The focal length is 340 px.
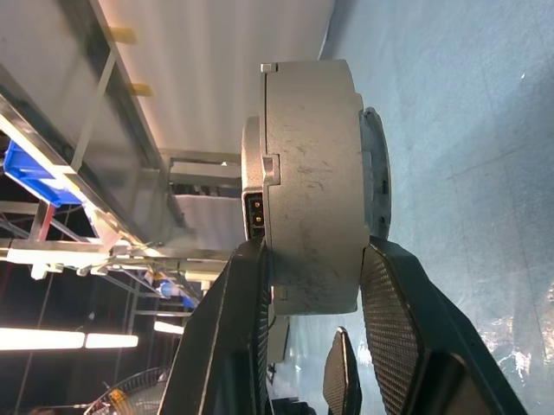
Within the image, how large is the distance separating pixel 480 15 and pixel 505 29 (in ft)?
0.10

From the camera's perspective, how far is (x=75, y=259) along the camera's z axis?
0.97 metres

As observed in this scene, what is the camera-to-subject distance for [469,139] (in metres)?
0.21

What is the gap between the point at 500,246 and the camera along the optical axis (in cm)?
17.4

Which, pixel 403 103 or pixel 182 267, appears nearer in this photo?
pixel 403 103

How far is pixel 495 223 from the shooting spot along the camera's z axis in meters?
0.18

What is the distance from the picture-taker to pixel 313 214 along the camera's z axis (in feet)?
0.29

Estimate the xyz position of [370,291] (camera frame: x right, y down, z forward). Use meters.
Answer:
(0.024, 0.021, 0.086)

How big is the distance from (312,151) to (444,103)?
196mm

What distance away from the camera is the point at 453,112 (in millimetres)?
229

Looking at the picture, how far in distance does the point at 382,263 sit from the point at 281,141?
0.04 m

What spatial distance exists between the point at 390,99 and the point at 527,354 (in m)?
0.26

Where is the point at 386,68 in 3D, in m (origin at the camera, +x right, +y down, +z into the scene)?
(0.120, -0.147, 0.362)

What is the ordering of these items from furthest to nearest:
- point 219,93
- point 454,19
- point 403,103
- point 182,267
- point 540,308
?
point 182,267 → point 219,93 → point 403,103 → point 454,19 → point 540,308

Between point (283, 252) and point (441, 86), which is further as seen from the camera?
point (441, 86)

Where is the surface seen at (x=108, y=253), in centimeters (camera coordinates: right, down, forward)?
(-47.2, 13.3, 97.8)

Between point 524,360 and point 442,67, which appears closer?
point 524,360

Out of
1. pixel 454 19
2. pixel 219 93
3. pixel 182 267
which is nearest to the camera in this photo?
pixel 454 19

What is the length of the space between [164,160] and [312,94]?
1.15 m

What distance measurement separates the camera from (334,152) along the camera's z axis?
0.09 m

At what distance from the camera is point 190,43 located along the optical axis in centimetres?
79.0

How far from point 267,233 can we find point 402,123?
0.26 meters

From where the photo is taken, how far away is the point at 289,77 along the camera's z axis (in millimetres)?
103
